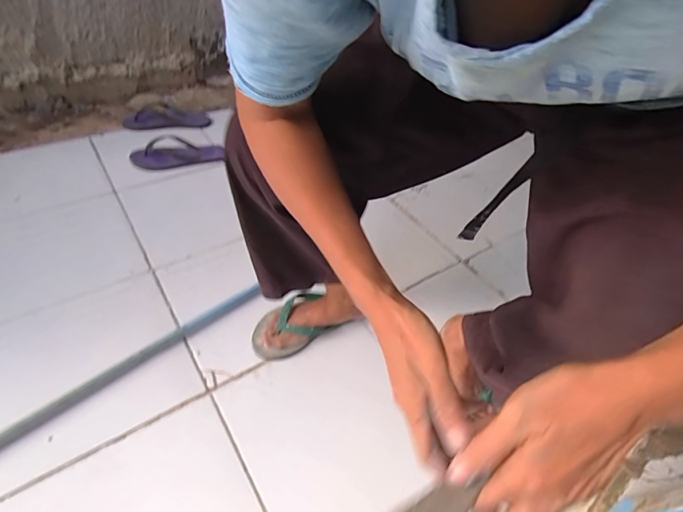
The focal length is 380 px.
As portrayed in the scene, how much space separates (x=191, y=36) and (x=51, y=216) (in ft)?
3.026

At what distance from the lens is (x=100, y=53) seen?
4.220ft

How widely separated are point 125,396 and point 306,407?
0.305 metres

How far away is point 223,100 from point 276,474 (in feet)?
4.250

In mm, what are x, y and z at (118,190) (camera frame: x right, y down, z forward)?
(-607, -178, 1011)

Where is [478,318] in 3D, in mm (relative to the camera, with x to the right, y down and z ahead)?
(208, 96, 602)

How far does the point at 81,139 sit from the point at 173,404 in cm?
95.9

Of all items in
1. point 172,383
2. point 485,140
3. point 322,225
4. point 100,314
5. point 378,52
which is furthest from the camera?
point 100,314

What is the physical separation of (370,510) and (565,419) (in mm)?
447

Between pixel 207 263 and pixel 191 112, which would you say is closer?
pixel 207 263

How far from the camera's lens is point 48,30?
117.4 centimetres

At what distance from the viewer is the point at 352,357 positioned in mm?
731

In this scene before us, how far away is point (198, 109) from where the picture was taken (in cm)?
135.5

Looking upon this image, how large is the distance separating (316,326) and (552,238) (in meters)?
0.420

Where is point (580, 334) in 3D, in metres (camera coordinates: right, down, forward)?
(0.217, 0.072, 0.361)

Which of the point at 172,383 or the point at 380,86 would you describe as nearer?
the point at 380,86

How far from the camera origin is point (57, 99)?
4.204 ft

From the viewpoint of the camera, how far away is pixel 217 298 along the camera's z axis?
32.81 inches

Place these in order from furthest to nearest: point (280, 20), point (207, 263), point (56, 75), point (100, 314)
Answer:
point (56, 75) → point (207, 263) → point (100, 314) → point (280, 20)

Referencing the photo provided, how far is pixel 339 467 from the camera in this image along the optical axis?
61.2 cm

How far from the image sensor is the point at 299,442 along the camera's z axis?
63.1 cm

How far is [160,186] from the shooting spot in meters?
1.021

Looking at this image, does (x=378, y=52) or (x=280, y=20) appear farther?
(x=378, y=52)
